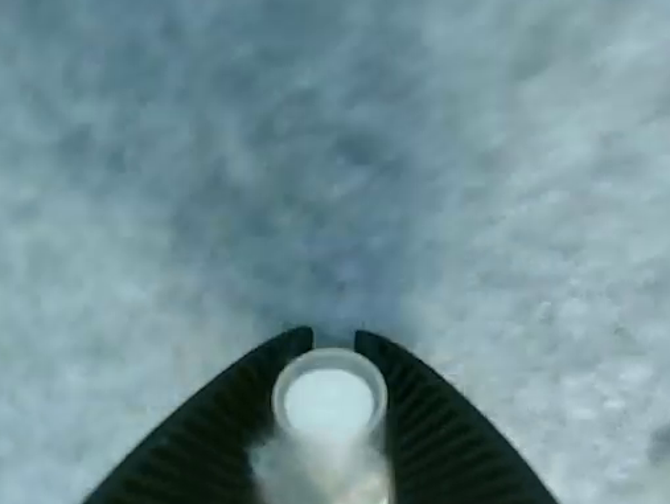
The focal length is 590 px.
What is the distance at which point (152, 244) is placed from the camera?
0.390 feet

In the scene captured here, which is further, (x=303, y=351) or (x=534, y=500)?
(x=303, y=351)

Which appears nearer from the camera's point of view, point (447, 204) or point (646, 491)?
point (447, 204)

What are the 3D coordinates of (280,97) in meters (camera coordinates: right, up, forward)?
(-0.009, 0.025, 0.096)

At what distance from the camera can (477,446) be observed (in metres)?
0.092

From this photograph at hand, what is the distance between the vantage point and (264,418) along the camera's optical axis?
0.102 m

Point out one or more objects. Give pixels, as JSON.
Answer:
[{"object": "clear bottle", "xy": [328, 400]}]

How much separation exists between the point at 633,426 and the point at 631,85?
0.234ft

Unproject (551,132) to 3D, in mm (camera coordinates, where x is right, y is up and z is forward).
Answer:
(33, 18, 89)

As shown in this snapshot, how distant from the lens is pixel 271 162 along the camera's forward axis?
10.3 centimetres

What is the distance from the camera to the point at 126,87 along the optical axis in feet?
0.330

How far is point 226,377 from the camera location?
0.105 meters

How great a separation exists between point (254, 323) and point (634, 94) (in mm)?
82

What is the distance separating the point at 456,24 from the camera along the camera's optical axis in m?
0.084

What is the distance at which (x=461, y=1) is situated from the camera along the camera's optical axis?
8.2 centimetres

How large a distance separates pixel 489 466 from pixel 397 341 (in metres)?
0.036

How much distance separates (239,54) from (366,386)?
0.058 m
